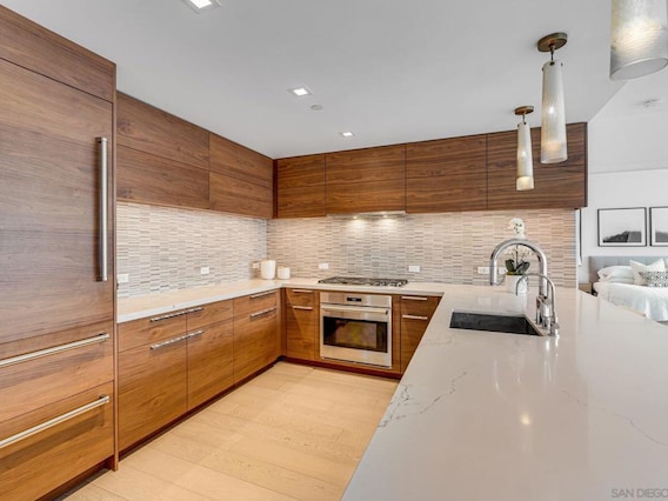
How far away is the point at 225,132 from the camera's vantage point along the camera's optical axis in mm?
2958

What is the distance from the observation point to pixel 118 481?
1781 millimetres

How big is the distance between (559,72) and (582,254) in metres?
6.42

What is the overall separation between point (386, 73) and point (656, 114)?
293cm

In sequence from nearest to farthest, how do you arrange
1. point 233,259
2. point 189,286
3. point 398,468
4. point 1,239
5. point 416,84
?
point 398,468 → point 1,239 → point 416,84 → point 189,286 → point 233,259

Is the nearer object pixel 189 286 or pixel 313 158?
pixel 189 286

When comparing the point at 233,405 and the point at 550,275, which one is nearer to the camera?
the point at 233,405

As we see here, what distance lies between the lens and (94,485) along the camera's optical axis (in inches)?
68.8

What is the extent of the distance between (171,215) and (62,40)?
1.49 metres

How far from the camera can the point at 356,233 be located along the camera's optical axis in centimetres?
385

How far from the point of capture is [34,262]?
4.77ft

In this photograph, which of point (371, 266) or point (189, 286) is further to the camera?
point (371, 266)

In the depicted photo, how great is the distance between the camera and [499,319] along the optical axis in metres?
1.95

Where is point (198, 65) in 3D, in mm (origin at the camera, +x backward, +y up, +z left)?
(-1859, 1036, 762)

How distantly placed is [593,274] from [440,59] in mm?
6387

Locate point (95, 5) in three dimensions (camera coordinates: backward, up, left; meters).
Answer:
(-1.38, 1.03, 1.00)

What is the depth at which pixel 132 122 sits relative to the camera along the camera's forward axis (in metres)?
2.21

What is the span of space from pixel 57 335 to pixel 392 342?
249cm

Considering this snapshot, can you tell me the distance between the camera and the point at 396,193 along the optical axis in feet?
11.1

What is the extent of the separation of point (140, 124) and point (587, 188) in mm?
3509

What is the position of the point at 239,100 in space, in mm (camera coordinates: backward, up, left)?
(-2314, 1040, 660)

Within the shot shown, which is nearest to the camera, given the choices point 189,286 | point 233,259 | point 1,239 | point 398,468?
point 398,468

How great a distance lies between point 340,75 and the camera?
6.57 feet
